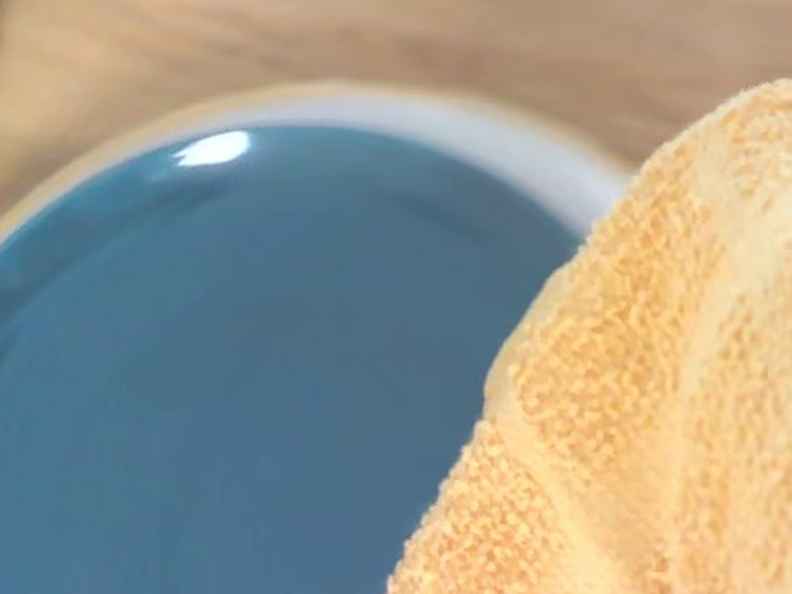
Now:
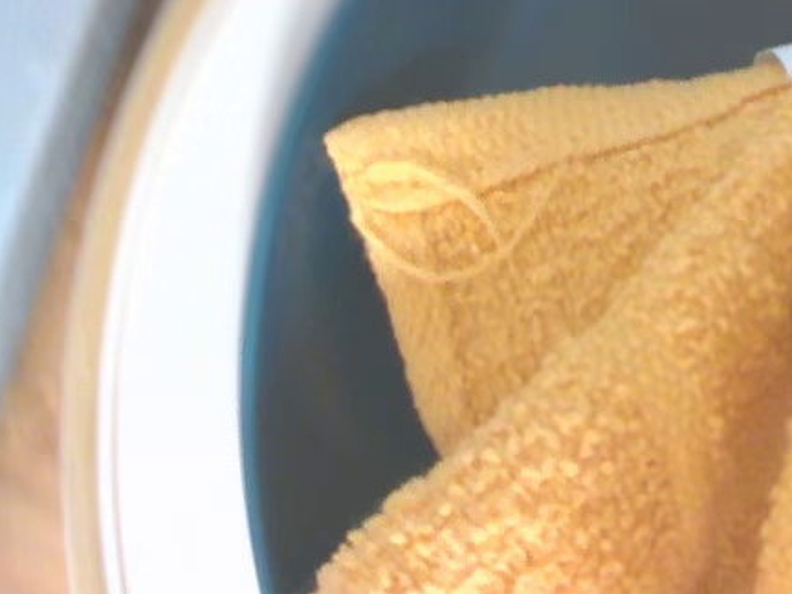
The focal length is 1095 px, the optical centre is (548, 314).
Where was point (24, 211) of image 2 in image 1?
out of view
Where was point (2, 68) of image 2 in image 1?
out of view
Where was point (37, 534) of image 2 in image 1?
out of view
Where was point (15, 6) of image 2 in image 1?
out of view
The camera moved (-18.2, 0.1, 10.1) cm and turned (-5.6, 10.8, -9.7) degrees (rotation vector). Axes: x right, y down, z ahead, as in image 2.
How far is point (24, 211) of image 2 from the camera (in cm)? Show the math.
Match in image 1: out of view, so can't triangulate
Depth ~ 16.5 cm
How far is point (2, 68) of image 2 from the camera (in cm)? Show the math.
Match in image 1: out of view, so can't triangulate
Depth ~ 16.7 cm
